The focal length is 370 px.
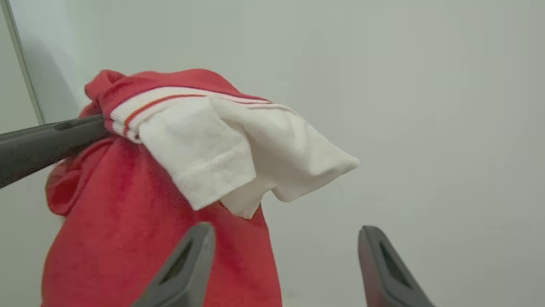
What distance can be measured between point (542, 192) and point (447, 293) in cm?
23.5

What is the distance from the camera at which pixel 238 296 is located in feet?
0.592

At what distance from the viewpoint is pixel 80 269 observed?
15.1 cm

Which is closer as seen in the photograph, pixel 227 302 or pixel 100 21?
pixel 227 302

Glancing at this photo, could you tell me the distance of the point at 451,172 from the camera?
1.852 feet

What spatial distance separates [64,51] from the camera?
36.89 inches

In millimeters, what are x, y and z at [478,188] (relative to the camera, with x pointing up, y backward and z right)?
(-53, -550, 317)

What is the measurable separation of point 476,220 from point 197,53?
23.11 inches

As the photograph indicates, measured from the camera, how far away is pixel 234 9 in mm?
684

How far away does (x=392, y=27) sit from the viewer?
22.12 inches

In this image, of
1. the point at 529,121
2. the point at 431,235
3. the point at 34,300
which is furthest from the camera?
the point at 34,300

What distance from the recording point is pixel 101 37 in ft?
2.825

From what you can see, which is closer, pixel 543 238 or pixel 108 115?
pixel 108 115

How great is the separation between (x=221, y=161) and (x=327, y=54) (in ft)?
1.616

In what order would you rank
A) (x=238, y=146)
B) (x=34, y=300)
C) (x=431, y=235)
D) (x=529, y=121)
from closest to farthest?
(x=238, y=146)
(x=529, y=121)
(x=431, y=235)
(x=34, y=300)

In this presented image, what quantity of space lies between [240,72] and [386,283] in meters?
0.657

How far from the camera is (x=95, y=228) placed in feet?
0.515

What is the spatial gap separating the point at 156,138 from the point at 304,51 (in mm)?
511

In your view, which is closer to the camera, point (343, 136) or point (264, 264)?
point (264, 264)

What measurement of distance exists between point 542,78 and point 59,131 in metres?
0.555

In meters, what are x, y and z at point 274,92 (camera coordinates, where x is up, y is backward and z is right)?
(0.107, -0.682, 0.002)

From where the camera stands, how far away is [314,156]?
206mm

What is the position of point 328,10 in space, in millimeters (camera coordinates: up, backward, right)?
(218, -604, 85)
